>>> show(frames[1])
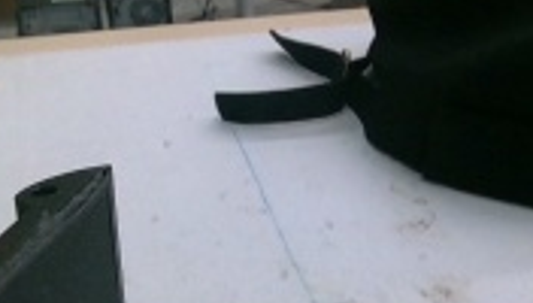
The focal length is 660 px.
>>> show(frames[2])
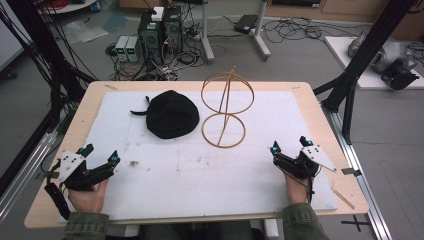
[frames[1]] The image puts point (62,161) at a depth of 0.301 m.
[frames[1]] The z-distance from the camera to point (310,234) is 0.250 m.
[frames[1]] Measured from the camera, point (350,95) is 0.334 m away.
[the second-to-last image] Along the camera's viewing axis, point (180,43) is 0.423 m out.
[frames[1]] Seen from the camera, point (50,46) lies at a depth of 0.466 m.
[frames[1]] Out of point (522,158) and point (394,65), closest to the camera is point (522,158).
